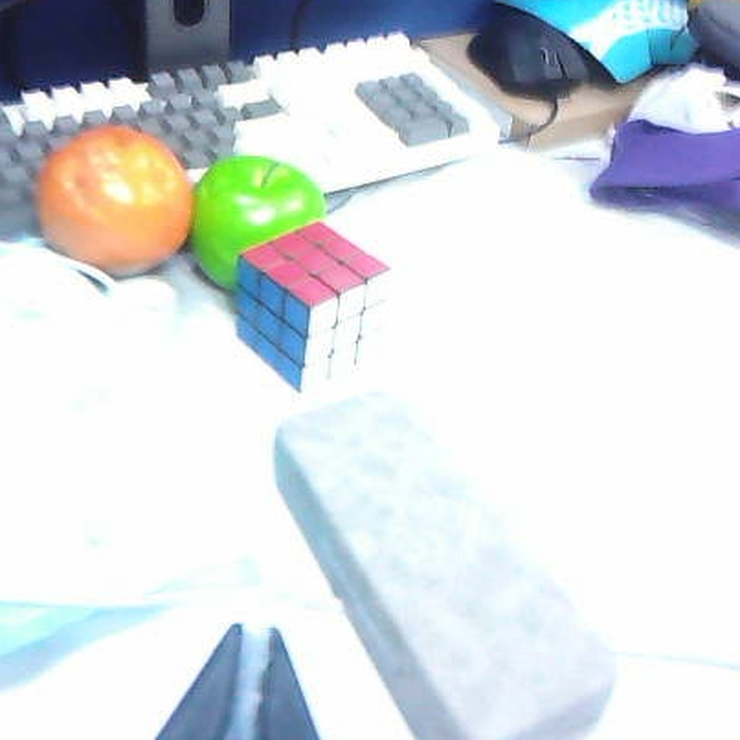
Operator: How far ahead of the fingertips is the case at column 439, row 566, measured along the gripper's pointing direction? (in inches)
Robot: 6.2 inches
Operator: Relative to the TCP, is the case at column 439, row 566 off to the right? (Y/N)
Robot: Y
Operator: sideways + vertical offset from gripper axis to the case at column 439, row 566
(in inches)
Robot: 1.8 inches to the right, 6.2 inches down
